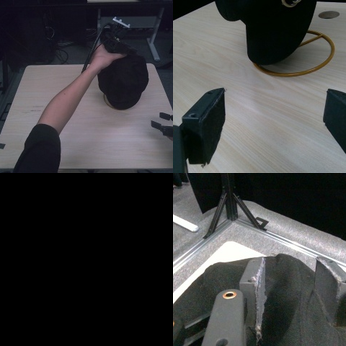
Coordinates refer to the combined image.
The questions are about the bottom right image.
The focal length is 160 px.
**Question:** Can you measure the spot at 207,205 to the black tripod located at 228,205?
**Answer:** About 18.8 cm

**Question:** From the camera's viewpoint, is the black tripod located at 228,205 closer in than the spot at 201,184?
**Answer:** No

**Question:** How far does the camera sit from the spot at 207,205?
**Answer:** About 150.4 cm

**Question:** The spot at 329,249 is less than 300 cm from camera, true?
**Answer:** Yes

